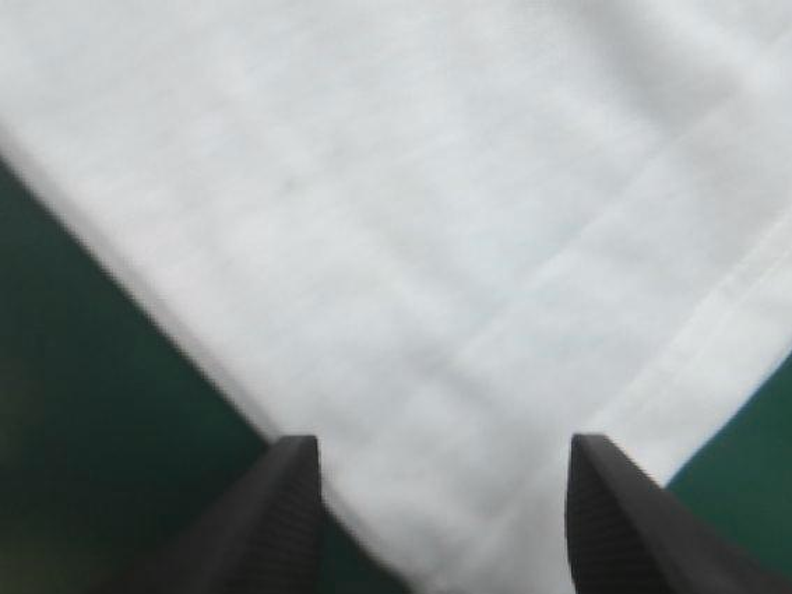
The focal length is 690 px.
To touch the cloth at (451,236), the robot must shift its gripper 0.0 inches right, 1.5 inches up and 1.0 inches forward.
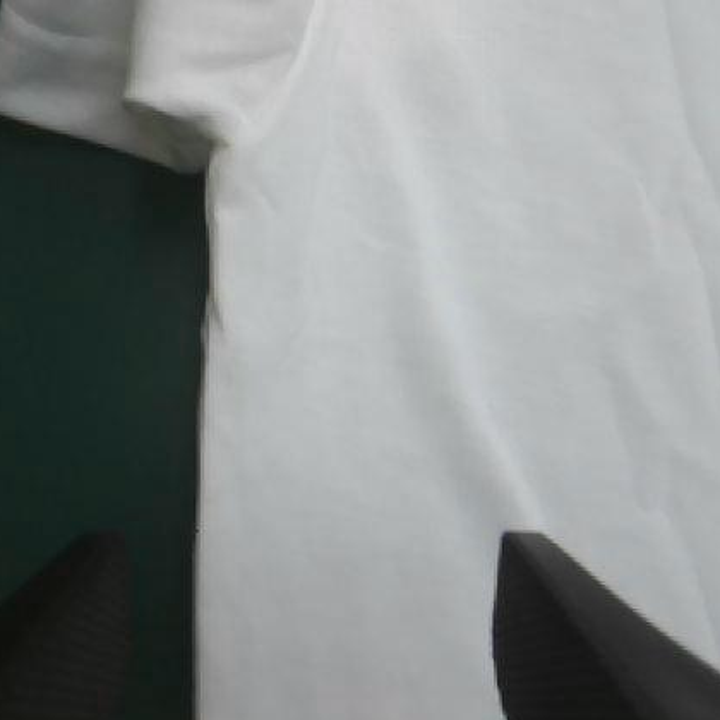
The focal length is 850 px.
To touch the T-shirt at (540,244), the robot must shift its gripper 2.2 inches right, 1.0 inches up and 4.2 inches forward.
